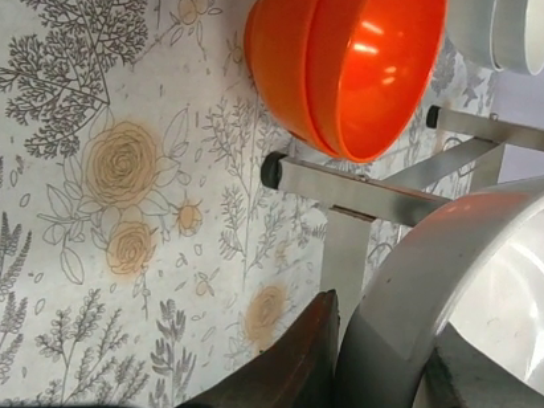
estimated depth of the surface at x=197, y=391 - 36.5 cm
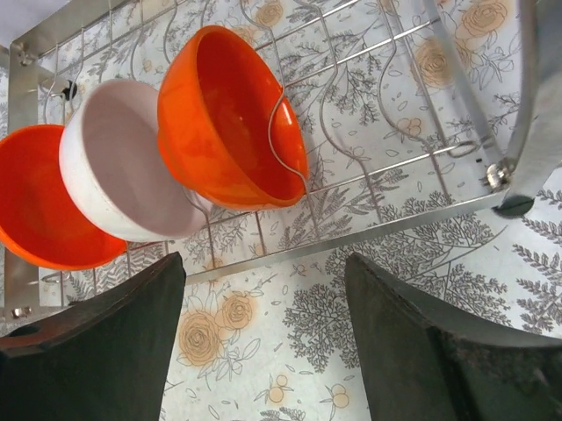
estimated depth of the surface at x=442, y=128 - 26.5 cm
